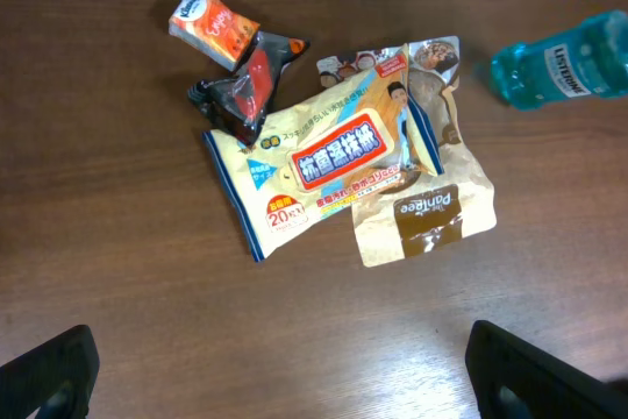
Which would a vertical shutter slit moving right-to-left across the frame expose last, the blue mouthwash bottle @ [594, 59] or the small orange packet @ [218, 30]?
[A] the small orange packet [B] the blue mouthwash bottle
[A] the small orange packet

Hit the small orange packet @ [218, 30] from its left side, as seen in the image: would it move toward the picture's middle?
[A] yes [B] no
[A] yes

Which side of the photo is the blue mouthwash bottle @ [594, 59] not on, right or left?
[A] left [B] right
[A] left

